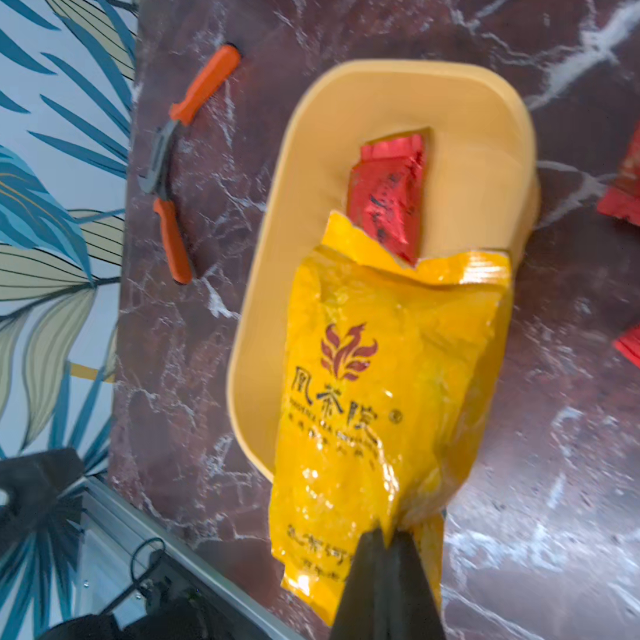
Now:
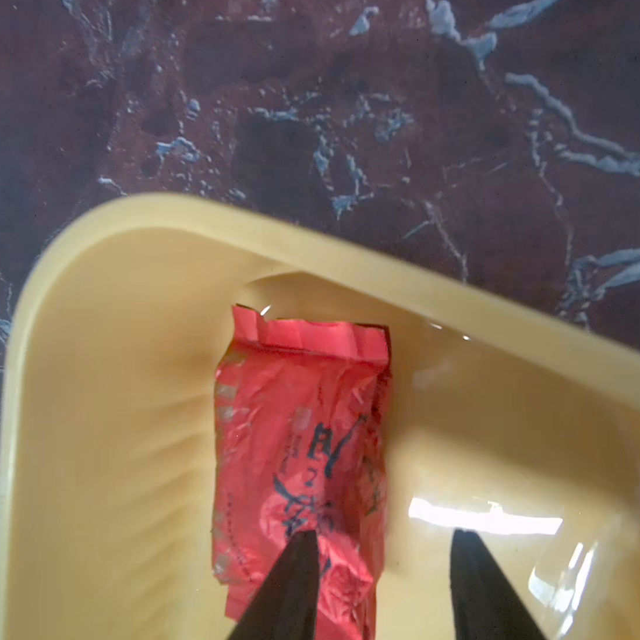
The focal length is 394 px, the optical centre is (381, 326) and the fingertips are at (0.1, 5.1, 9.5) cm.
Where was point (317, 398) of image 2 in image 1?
[390, 168]
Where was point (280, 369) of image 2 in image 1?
[375, 164]
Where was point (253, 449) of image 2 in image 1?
[362, 191]
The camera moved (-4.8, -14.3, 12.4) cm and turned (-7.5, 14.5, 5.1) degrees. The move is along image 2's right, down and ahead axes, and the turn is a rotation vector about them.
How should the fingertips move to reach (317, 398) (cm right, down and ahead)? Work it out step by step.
Match in image 1: (390, 168)
Lens distortion: small, but non-square pixels can throw off triangulation
Estimated depth ≈ 10.8 cm
Right of the camera ≈ -1.8 cm
Down from the camera ≈ 1.8 cm
From the fingertips = (right, down, depth) − fingertips = (-1.8, 1.8, 10.8) − (0.1, 5.1, 9.5) = (-1.9, -3.3, 1.3) cm
Would closing now pinch that exact spot? no
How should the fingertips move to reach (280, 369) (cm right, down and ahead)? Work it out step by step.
Match in image 1: (375, 164)
Lens distortion: small, but non-square pixels can throw off triangulation
Estimated depth ≈ 11.4 cm
Right of the camera = (x − centre x) × depth / focal length = (280 − 381) × 11.4 / 394 = -2.9 cm
Down from the camera = (y − centre y) × depth / focal length = (369 − 326) × 11.4 / 394 = 1.2 cm
From the fingertips = (right, down, depth) − fingertips = (-2.9, 1.2, 11.4) − (0.1, 5.1, 9.5) = (-3.0, -3.9, 1.9) cm
Would closing now pinch that exact spot? no
